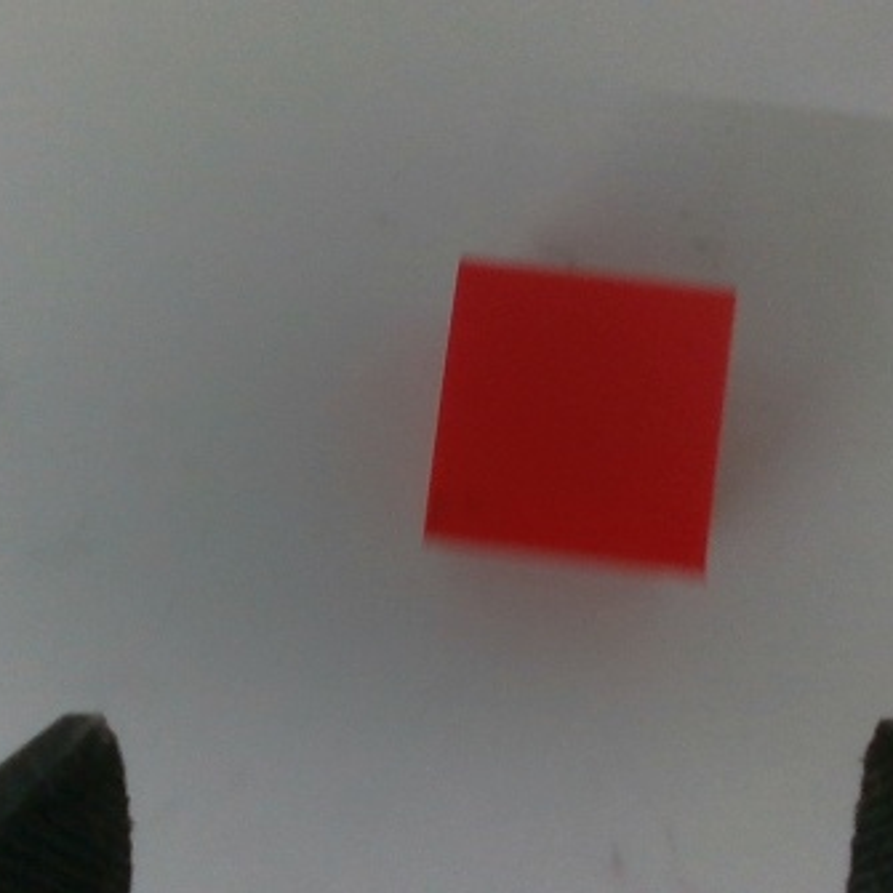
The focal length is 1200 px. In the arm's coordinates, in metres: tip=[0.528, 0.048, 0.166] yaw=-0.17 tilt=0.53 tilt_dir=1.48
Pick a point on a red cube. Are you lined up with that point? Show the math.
Red cube: pixel (590, 355)
Spot straight below the gripper: (485, 754)
Error right in the image ≈ 0.019 m
Error up in the image ≈ 0.069 m
Image right, in the arm's axes = (cos(yaw), sin(yaw)) = (cos(-0.17), sin(-0.17)) = (0.986, -0.169)
Image up, in the arm's axes = (-sin(yaw), cos(yaw)) = (0.169, 0.986)
Move = error right × image right + error up × image up = 0.019 × (0.986, -0.169) + 0.069 × (0.169, 0.986) = (0.030, 0.065) m
Goal = tip + move = (0.528, 0.048) + (0.030, 0.065) = (0.558, 0.113) m
Distance to move = √(0.030² + 0.065²) = 0.072 m
Lined up (within 0.02 m)? 0.072 ≥ 0.02, so no
